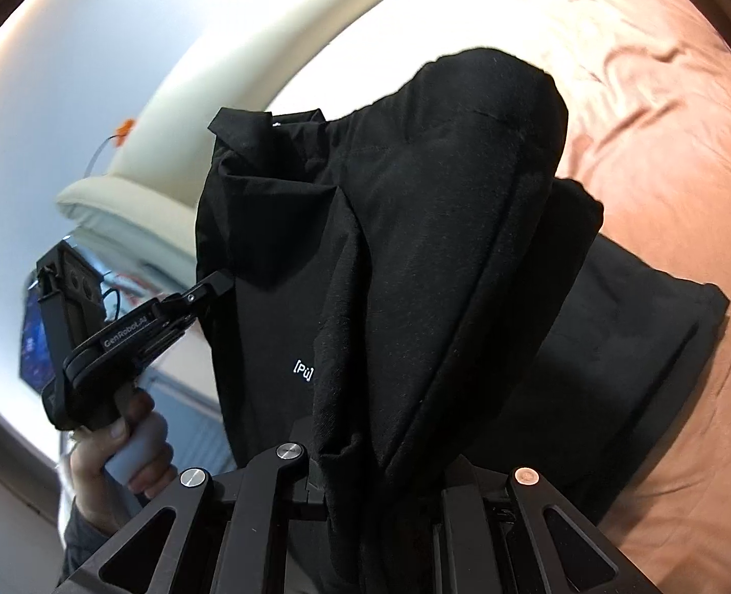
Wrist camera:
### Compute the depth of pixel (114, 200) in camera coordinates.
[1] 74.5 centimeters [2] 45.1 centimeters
2

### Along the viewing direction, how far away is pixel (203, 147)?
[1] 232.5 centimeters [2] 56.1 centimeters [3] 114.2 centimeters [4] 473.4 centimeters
2

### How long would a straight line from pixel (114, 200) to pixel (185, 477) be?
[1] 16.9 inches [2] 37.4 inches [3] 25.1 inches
3

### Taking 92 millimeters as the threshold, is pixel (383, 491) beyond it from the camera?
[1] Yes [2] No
2

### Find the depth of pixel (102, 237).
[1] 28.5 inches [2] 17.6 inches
2

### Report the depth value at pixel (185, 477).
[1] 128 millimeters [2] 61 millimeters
2

